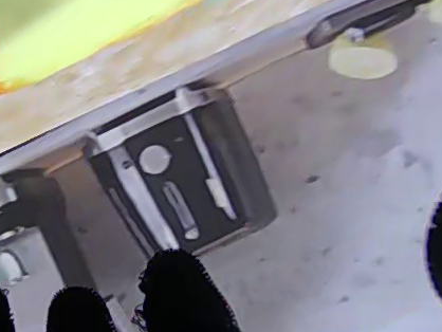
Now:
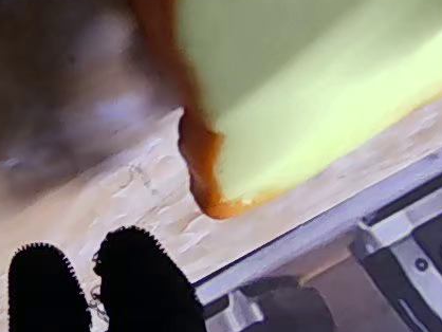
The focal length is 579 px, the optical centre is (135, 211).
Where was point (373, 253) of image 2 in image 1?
[97, 155]
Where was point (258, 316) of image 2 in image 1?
[12, 197]
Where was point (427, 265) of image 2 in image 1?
[130, 165]
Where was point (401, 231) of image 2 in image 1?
[116, 140]
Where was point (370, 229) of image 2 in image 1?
[96, 138]
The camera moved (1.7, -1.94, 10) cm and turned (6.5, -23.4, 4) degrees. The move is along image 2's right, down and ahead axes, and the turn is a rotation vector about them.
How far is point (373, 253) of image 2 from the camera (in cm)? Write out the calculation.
In image 1: (97, 155)
Lens distortion: small
With the camera's turn undone = (97, 155) rotated by (-6.5, 23.4, -4) degrees = (340, 215)
Parallax in y = 215 - 253 = -38 px
Pixels from centre = 215 - 211 = 4 px
Depth = (focal length × move down - pixels from centre × move ahead) / parallax = (579 × (-1.94) - 4 × 10) / (-38) = (-1123.26 - 40) / (-38) = -1163.26 / (-38) = 30.6 cm
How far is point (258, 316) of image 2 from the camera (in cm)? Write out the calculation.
In image 1: (12, 197)
Lens distortion: small
With the camera's turn undone = (12, 197) rotated by (-6.5, 23.4, -4) degrees = (254, 264)
Parallax in y = 264 - 316 = -52 px
Pixels from centre = 264 - 211 = 53 px
Depth = (focal length × move down - pixels from centre × move ahead) / parallax = (579 × (-1.94) - 53 × 10) / (-52) = (-1123.26 - 530) / (-52) = -1653.26 / (-52) = 31.8 cm
